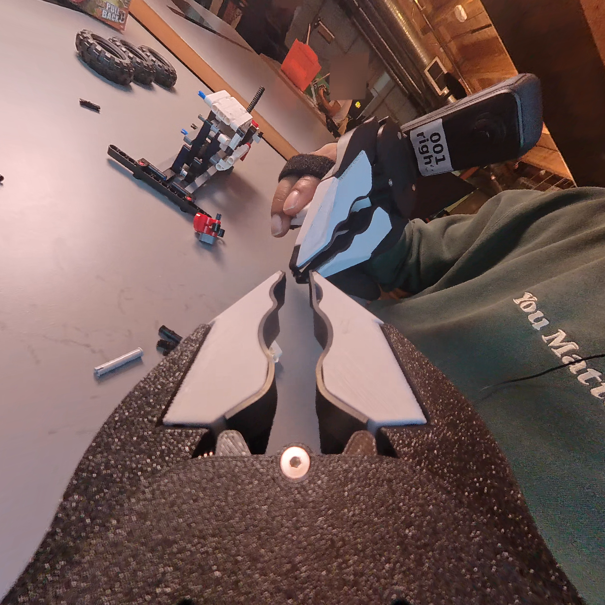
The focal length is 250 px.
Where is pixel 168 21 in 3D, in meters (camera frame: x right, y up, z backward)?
(-0.273, 0.574, -0.518)

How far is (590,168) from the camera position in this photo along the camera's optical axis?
131.03 inches

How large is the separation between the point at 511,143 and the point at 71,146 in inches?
13.13

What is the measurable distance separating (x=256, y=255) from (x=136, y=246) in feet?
0.424

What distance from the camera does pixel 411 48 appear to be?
4634mm

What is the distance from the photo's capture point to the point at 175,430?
62mm

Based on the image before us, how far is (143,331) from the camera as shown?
16.7 cm

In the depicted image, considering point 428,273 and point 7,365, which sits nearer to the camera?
point 7,365

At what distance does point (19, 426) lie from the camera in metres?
0.109

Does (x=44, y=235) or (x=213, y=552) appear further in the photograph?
(x=44, y=235)

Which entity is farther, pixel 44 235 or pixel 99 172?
pixel 99 172

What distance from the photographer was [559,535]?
0.163 metres

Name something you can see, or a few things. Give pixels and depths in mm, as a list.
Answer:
- green sleeve [491,294]: 285 mm
- grey axle pin [118,361]: 144 mm
- small red assembly [208,226]: 251 mm

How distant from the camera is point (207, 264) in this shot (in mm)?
243

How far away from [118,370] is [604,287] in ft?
1.228

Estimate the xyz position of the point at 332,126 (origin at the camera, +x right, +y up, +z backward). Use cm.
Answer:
(35.3, 204.3, -294.7)

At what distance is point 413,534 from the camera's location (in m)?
0.043

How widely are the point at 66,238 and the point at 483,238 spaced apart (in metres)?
0.423
